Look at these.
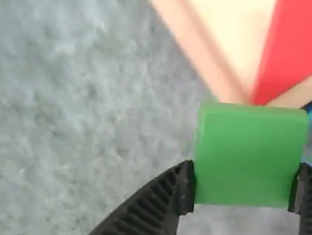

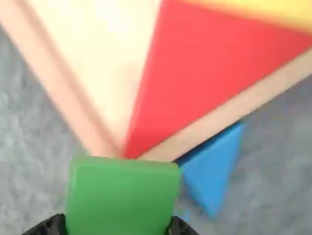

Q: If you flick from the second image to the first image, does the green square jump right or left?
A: right
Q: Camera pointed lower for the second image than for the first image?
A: no
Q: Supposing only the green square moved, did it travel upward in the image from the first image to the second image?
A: no
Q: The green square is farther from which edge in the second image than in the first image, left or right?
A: right
